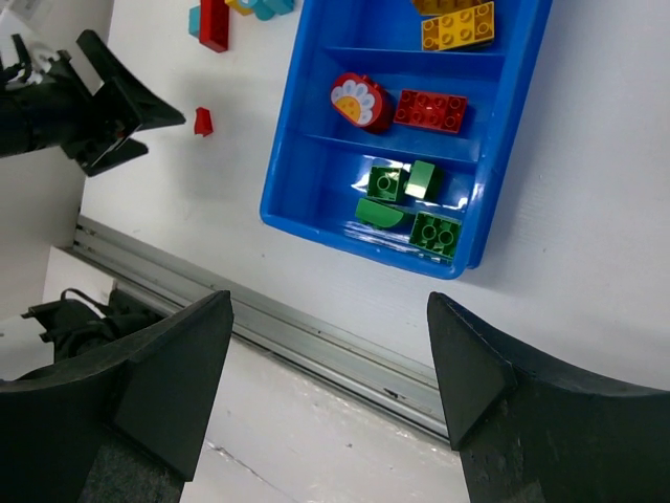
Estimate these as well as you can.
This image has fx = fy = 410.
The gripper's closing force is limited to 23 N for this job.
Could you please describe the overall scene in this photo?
A blue tray with compartments sits on a white table and holds toy building blocks in green, red and yellow. More blocks lie on the table beside it, and a black robot gripper reaches in from the left. Two dark gripper fingers frame the bottom of the view, with a metal rail running along the table's edge.
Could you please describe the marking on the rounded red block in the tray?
It has a flower design with pale petals and a yellow-orange center.
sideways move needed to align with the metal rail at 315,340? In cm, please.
2.8 centimeters to the left
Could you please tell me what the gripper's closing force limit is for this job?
23 N
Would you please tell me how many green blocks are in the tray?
Four green blocks
